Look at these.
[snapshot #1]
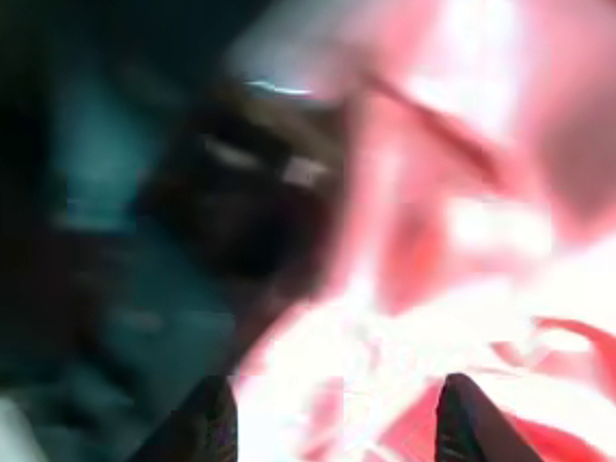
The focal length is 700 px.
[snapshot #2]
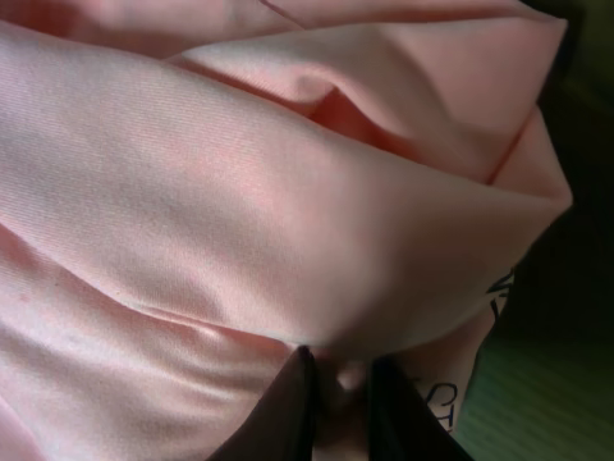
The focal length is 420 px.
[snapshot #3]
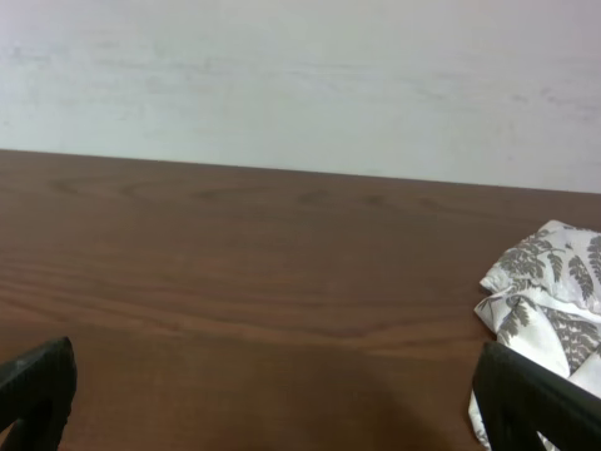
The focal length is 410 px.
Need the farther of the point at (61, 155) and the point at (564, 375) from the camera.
The point at (61, 155)
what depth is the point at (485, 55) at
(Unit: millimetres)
543 millimeters
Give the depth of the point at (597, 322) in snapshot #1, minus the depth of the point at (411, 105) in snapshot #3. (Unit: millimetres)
-367 millimeters
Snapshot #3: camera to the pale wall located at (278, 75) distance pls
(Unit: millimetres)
555 millimeters
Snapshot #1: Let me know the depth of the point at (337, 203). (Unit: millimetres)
220 millimeters
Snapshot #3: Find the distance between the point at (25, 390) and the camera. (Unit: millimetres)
74 millimeters
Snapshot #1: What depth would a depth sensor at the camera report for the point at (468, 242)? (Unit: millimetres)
212 millimeters
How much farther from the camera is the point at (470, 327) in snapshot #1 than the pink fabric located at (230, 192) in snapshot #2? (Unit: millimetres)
123 millimeters
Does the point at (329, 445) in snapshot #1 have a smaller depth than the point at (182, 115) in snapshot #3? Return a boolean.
True
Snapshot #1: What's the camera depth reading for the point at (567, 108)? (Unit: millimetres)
199 millimeters
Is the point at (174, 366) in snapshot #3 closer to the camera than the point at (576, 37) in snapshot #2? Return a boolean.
False
